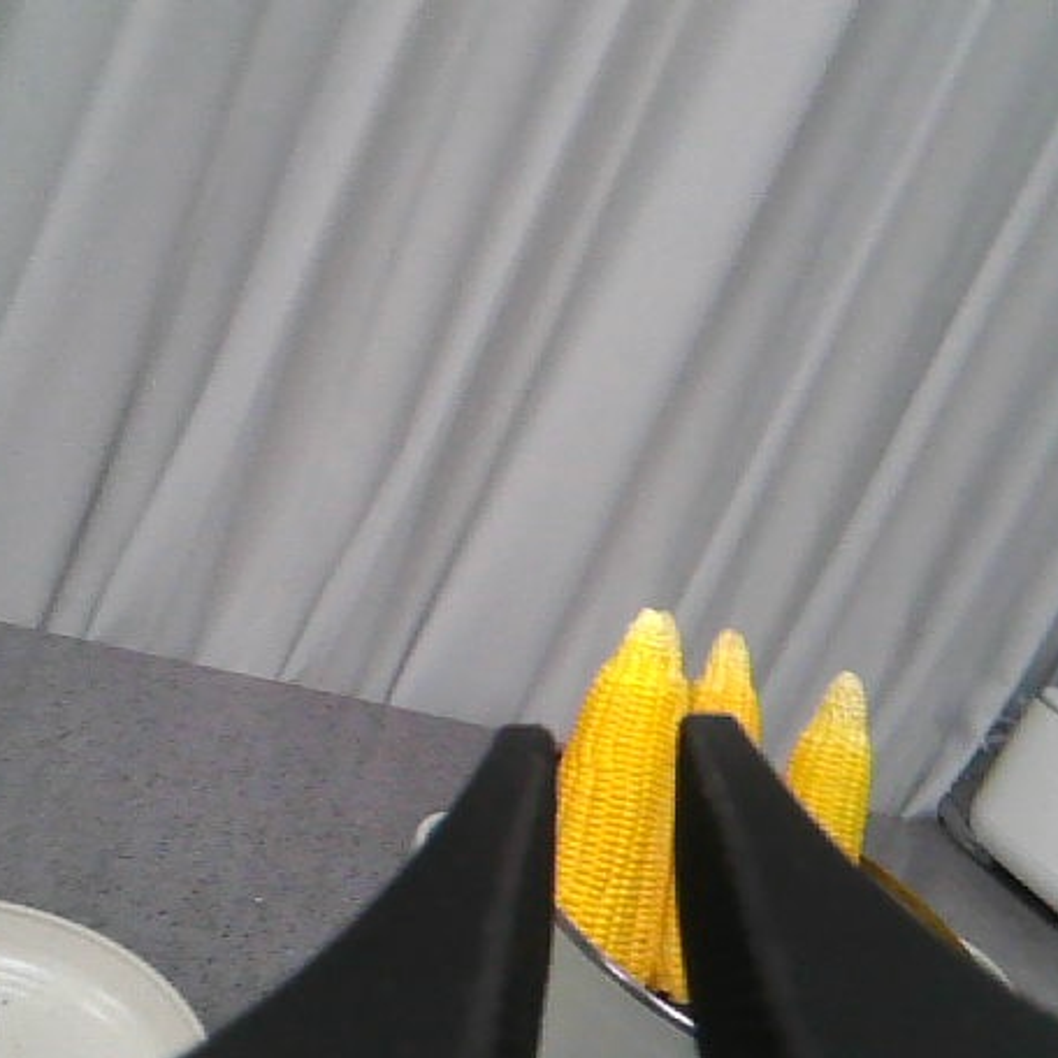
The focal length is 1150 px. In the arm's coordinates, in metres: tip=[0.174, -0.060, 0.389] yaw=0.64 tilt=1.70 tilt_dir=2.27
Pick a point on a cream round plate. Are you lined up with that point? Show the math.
Cream round plate: pixel (26, 1015)
Going straight down, the gripper lands: below the picture
Gap right in the picture ≈ -0.111 m
Gap up in the picture ≈ 0.286 m
Picture right, in the arm's axes = (cos(yaw), sin(yaw)) = (cos(0.64), sin(0.64)) = (0.802, 0.597)
Picture up, in the arm's axes = (-sin(yaw), cos(yaw)) = (-0.597, 0.802)
Move = gap right · picture right + gap up · picture up = -0.111 · (0.802, 0.597) + 0.286 · (-0.597, 0.802) = (-0.260, 0.163) m
Goal = tip + move = (0.174, -0.060) + (-0.260, 0.163) = (-0.086, 0.103) m
Distance to move = √((-0.260)² + 0.163²) = 0.307 m
Lined up (within 0.02 m)? 0.307 ≥ 0.02, so no
